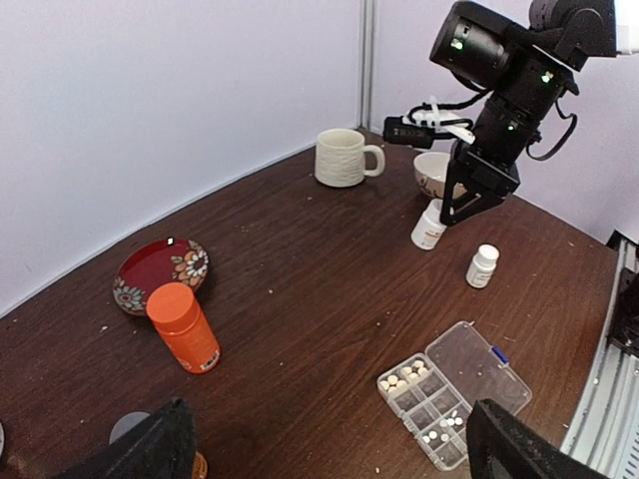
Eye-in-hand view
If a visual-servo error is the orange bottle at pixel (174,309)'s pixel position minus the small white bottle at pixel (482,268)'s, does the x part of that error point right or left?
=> Left
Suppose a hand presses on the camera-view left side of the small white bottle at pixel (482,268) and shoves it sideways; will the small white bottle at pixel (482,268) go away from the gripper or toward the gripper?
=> Away from the gripper
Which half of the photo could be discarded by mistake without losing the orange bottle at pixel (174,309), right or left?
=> Right
